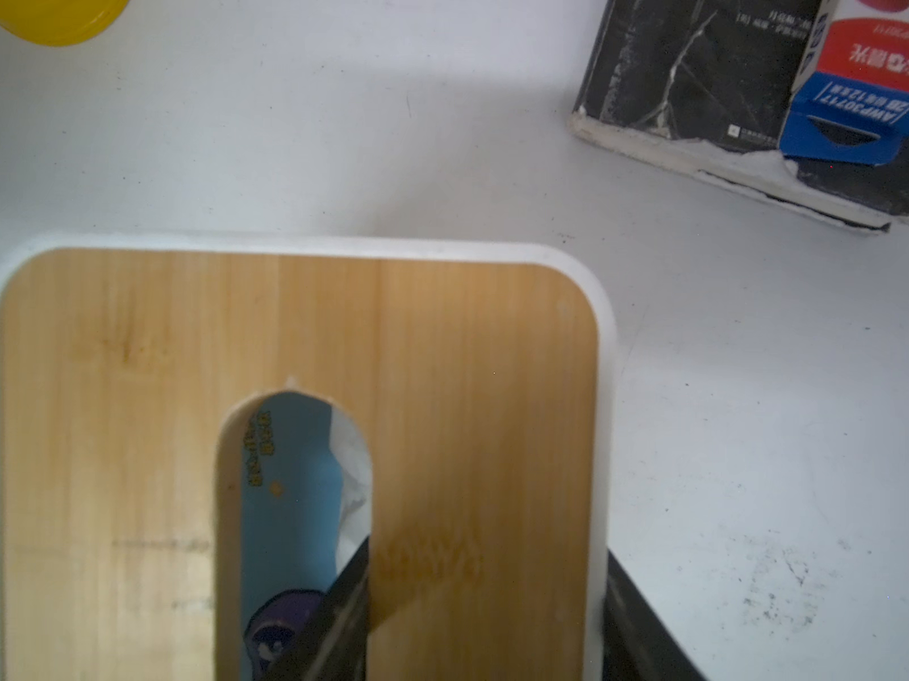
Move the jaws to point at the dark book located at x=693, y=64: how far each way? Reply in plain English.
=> Correction is 92 mm to the right and 113 mm up.
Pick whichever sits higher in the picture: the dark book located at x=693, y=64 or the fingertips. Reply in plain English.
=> The dark book located at x=693, y=64 is higher in the picture.
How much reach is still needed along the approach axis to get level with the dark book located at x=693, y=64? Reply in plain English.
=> 135 mm along the approach axis.
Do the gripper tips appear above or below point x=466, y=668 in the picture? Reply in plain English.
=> In the picture, the gripper tips are above point x=466, y=668.
